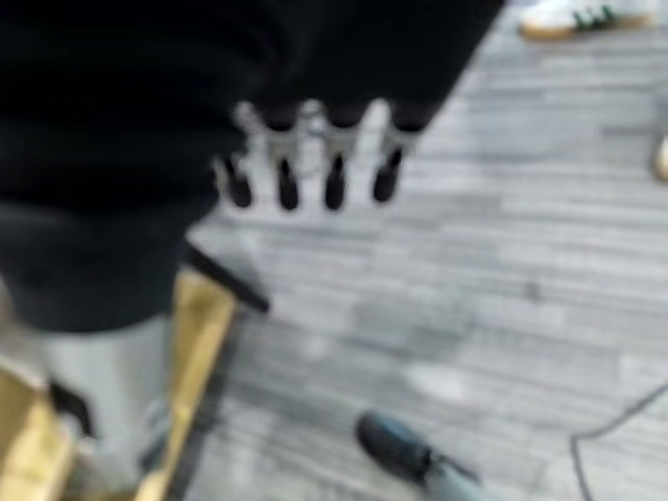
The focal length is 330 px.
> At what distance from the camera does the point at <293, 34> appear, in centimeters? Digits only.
6.9
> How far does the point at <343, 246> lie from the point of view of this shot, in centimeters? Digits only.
72.5
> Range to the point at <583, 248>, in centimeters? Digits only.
59.9
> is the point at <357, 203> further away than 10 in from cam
yes
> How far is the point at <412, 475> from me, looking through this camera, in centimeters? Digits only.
46.7
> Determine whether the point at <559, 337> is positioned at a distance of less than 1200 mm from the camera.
yes
